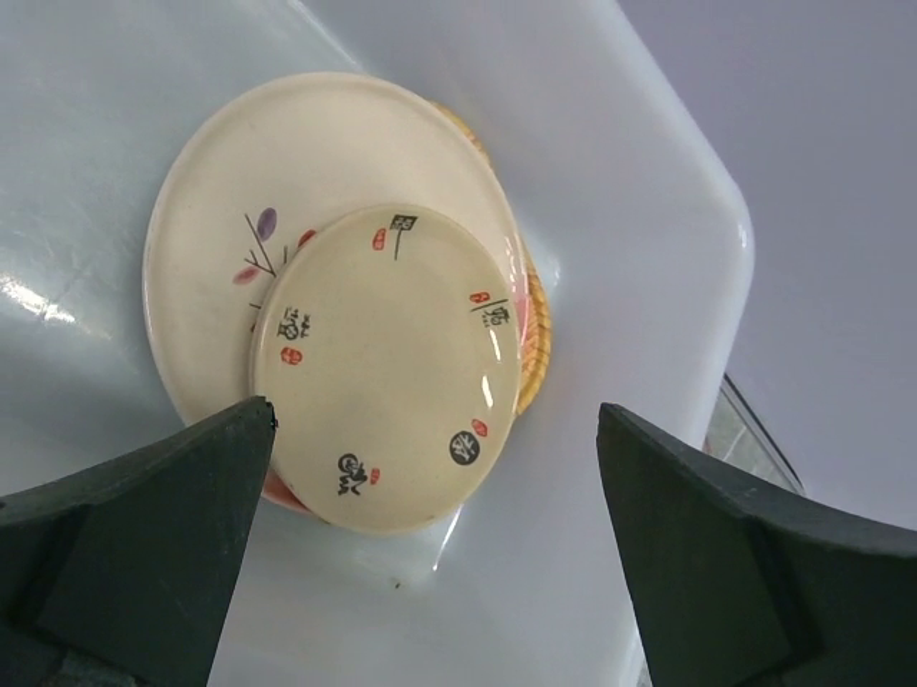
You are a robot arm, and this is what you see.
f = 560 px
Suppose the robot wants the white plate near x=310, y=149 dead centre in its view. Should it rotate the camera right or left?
left
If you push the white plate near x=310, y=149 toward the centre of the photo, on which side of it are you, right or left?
left
